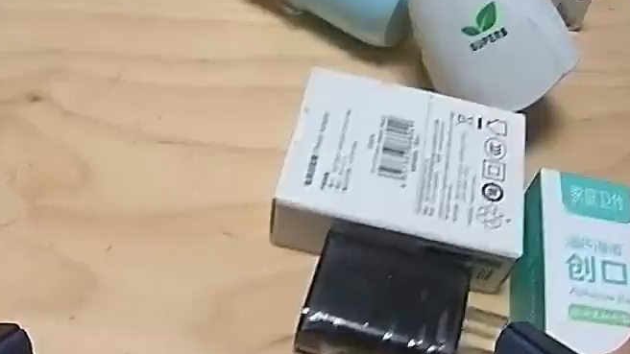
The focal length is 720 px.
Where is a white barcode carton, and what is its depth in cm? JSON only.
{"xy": [431, 167], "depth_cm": 21.4}
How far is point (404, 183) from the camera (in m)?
0.209
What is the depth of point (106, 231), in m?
0.225
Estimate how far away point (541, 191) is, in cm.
20.5
